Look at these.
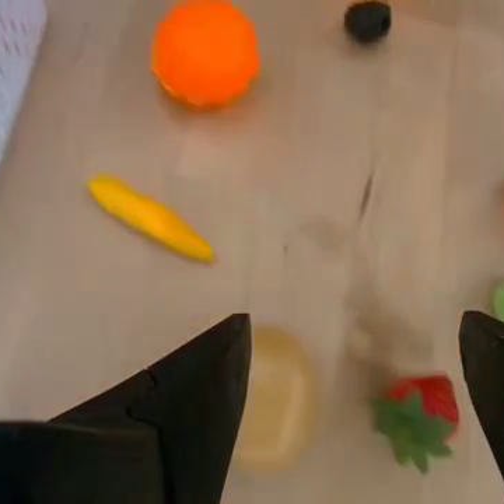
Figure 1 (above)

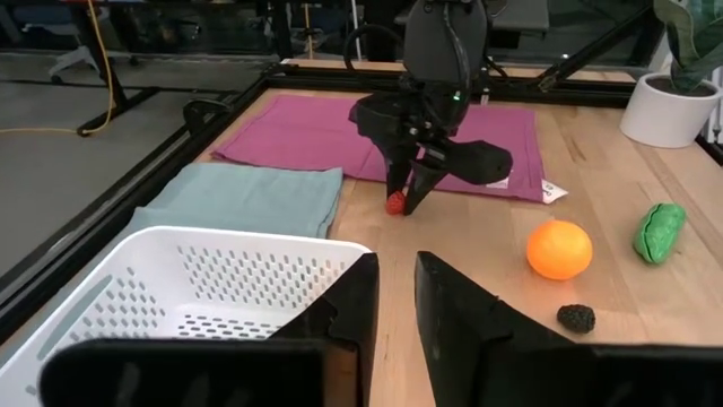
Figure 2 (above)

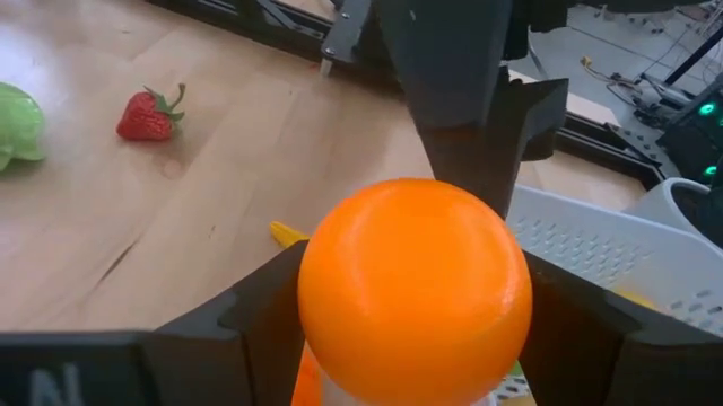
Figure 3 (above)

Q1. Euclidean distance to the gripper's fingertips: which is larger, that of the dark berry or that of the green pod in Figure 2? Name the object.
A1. The green pod

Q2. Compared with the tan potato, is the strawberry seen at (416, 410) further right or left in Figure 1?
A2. Right

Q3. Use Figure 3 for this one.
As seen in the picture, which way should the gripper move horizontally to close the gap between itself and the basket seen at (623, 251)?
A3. Right

